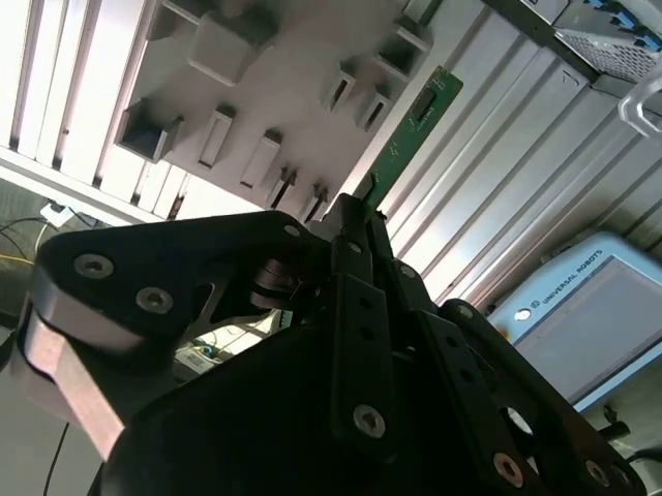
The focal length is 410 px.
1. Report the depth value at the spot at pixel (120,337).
6.9 centimeters
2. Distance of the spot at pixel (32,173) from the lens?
41.2 centimeters
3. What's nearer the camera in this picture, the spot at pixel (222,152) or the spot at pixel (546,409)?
The spot at pixel (546,409)
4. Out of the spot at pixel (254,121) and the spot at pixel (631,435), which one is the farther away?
The spot at pixel (631,435)
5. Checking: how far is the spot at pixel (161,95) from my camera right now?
36.0 centimeters
